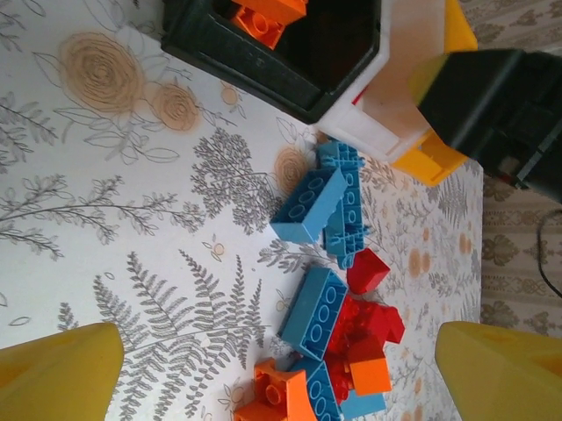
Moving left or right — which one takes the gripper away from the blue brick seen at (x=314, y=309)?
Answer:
left
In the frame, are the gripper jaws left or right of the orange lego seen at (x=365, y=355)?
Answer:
left
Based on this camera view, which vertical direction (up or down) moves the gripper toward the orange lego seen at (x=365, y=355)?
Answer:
down
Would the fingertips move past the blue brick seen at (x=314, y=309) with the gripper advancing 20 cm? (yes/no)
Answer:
yes
